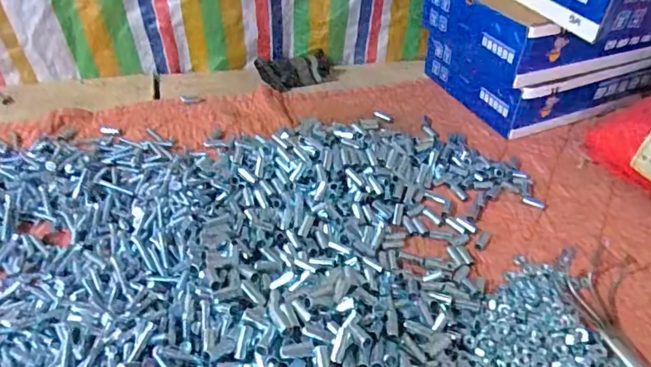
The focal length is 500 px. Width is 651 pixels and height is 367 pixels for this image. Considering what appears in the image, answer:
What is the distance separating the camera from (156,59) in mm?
974

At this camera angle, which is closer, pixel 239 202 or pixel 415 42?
pixel 239 202

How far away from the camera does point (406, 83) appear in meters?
1.019

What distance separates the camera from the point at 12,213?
2.184 ft

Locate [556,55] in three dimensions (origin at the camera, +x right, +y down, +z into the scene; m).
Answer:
(0.373, -0.206, 0.803)

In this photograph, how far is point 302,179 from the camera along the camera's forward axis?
74.7 centimetres

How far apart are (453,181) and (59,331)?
0.578 m

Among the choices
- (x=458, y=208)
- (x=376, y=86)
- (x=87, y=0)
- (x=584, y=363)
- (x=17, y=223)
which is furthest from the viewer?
(x=376, y=86)

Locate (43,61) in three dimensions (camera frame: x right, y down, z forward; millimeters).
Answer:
(-516, -224, 909)

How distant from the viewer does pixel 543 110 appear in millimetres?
870

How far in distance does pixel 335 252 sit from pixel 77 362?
31.6cm

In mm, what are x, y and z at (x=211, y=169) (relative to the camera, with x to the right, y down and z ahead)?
(-177, -22, 768)

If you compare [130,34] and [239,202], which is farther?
[130,34]

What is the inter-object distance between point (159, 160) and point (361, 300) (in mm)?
400

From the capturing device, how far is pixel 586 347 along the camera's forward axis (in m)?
0.576

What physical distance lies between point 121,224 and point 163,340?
224 mm

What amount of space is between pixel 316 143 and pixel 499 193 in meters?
0.299

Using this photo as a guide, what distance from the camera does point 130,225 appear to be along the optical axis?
66.4 cm

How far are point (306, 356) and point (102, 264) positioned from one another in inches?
11.31

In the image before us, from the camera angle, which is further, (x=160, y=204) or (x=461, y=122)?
(x=461, y=122)

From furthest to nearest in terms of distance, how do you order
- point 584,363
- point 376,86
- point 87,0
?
point 376,86 > point 87,0 > point 584,363

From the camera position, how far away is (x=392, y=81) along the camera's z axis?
1029 millimetres

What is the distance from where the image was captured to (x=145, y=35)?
93.1 cm
